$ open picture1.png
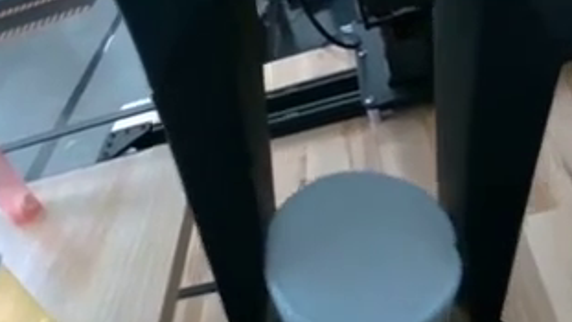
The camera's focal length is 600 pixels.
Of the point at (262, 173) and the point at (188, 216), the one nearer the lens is the point at (262, 173).
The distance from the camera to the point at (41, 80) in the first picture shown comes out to 3478 millimetres.
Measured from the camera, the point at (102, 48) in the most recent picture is 3562 millimetres away.
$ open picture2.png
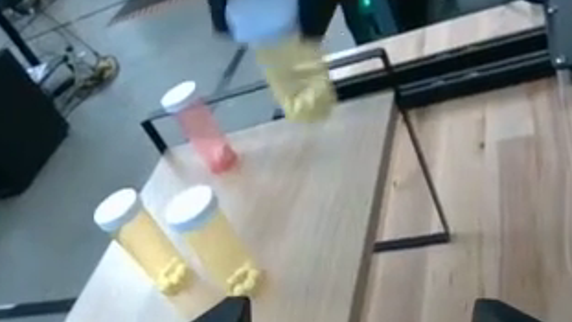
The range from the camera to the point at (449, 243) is 476 millimetres.
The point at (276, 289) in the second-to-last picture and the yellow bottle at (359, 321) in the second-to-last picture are 12 millimetres apart.
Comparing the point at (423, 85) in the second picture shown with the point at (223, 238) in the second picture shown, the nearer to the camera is the point at (223, 238) in the second picture shown.
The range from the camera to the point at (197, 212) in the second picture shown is 283 millimetres.
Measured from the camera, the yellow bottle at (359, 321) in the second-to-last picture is 75 millimetres away.
